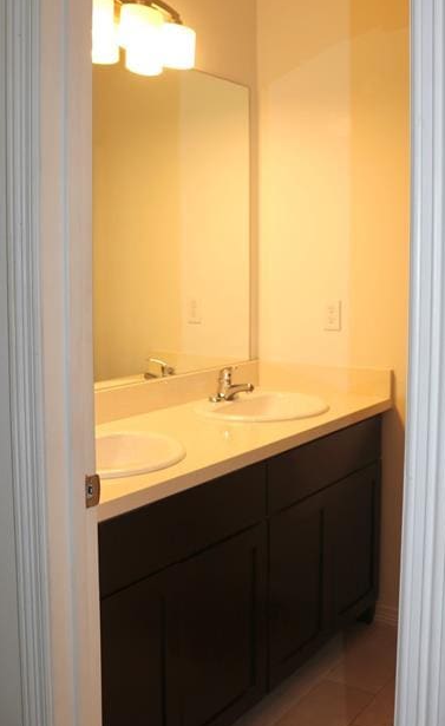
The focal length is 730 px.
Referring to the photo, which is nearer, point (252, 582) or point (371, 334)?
point (252, 582)

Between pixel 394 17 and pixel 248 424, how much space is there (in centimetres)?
151

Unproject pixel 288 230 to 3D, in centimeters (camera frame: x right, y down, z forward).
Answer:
(25, -51, 280)

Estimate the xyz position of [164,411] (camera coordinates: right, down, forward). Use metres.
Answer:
(-0.19, 0.16, 2.41)

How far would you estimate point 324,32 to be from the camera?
8.70 feet

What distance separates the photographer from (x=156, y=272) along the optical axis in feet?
8.15

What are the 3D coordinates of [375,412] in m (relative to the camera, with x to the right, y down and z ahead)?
(0.54, 0.17, 2.56)

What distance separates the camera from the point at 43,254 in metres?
1.10

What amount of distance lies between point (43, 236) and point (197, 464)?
0.82 m

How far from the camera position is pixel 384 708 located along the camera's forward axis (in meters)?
2.21

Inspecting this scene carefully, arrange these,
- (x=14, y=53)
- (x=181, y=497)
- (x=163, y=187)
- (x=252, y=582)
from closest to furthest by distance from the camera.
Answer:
(x=14, y=53) → (x=181, y=497) → (x=252, y=582) → (x=163, y=187)

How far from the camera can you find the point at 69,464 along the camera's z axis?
1166mm

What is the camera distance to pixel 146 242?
2428mm

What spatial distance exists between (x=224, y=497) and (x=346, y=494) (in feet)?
2.39

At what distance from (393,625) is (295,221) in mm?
1541

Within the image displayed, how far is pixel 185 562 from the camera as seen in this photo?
1.75 metres

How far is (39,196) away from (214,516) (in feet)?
3.28

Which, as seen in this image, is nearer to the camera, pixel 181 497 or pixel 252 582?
pixel 181 497

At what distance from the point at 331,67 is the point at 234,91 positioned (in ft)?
1.21

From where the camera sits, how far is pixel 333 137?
266 centimetres

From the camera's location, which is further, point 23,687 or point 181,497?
point 181,497

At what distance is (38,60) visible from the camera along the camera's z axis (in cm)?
107

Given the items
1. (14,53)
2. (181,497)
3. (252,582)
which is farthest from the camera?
(252,582)
